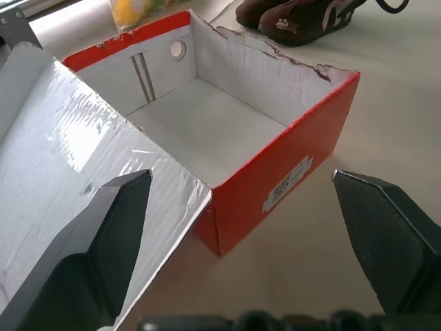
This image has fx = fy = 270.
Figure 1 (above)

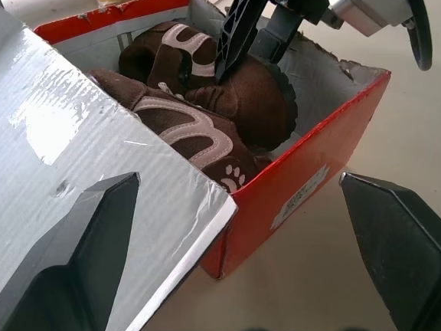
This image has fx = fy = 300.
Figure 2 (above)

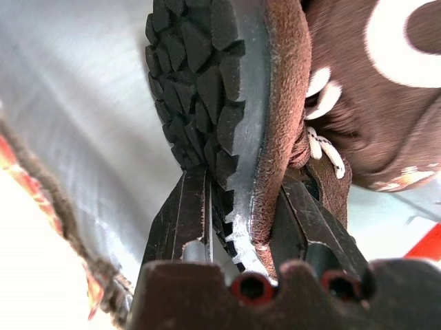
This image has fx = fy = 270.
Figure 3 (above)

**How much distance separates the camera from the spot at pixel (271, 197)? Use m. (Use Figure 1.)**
approx. 0.196 m

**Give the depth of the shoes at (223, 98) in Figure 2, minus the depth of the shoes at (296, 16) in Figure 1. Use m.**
-0.132 m

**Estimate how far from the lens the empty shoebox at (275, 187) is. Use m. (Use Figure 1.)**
approx. 0.191 m

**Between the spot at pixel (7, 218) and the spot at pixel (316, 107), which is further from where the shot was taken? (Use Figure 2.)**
the spot at pixel (316, 107)

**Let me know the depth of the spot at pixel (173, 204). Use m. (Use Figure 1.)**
approx. 0.133 m

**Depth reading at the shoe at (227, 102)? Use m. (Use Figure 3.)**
approx. 0.070 m

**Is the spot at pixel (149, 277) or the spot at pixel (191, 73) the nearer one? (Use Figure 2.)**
the spot at pixel (149, 277)

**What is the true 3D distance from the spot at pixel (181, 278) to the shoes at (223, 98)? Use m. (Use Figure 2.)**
approx. 0.142 m

